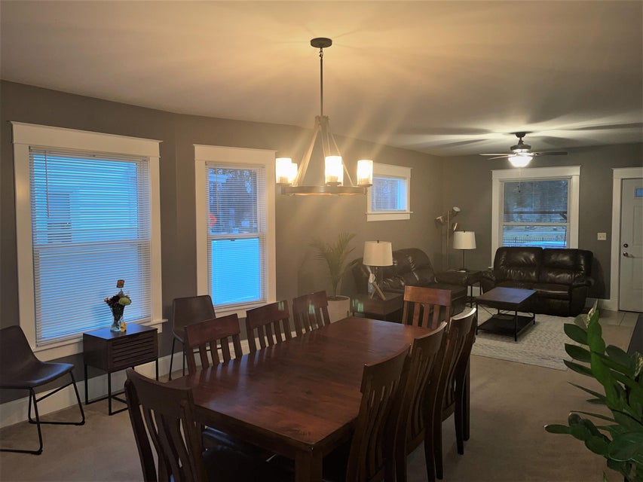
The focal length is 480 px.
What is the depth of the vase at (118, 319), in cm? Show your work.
Edge pixels: (118, 304), (116, 331)
Real size: about 22.6 cm
Apparent size = sqrt((118 - 116)^2 + (331 - 304)^2) = 27 px
Distance from the camera = focal length * real size / apparent size = 480 * 22.6 / 27 = 401.8 cm
